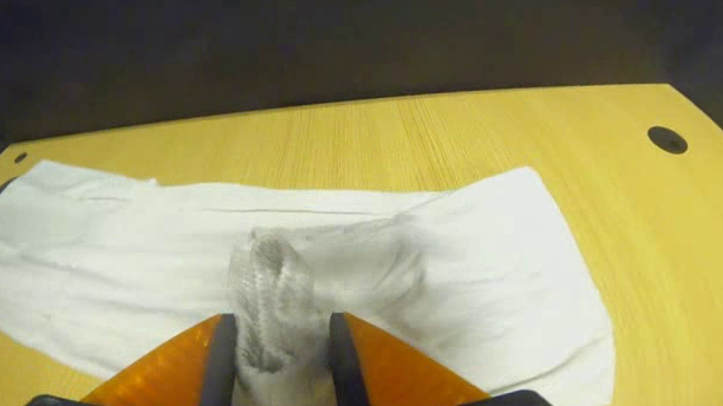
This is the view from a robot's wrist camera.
<question>Is the black booth wall at (278, 7) nearer the camera than point (496, 37), or is it the reverse?</question>
<answer>The black booth wall at (278, 7)</answer>
<question>Work out which of point (373, 37) and point (397, 80) is closer to the camera.</question>
<answer>Point (373, 37)</answer>
<question>Point (462, 10) and point (554, 73): which one is nearer to the camera?</question>
<answer>Point (462, 10)</answer>
<question>What distance separates point (51, 90) from the camera?</question>
<answer>36.2 centimetres</answer>
<question>So how far is the black booth wall at (278, 7) from point (554, 12)?</question>
<answer>32.9 centimetres</answer>
